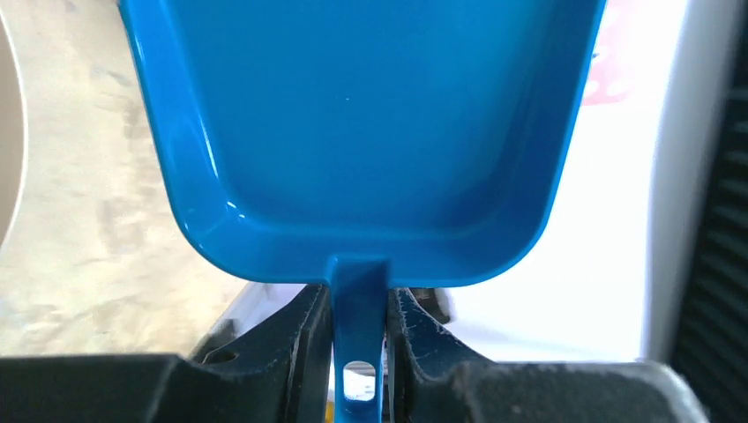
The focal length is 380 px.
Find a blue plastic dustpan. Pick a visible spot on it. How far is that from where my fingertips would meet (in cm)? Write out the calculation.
Where the fingertips would meet: pixel (359, 277), depth ≈ 14.8 cm
Blue plastic dustpan: pixel (362, 119), depth ≈ 12.6 cm
Forward = object depth - fingertip depth = 12.6 - 14.8 = -2.2 cm
Right of the fingertips ≈ 0.2 cm
Down from the fingertips ≈ -5.6 cm
Straight-line distance = √(forward² + right² + down²) = √((-2.2)² + 0.2² + (-5.6)²) = 6.0 cm
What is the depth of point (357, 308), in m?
0.123
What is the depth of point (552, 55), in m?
0.112
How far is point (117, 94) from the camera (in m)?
0.493
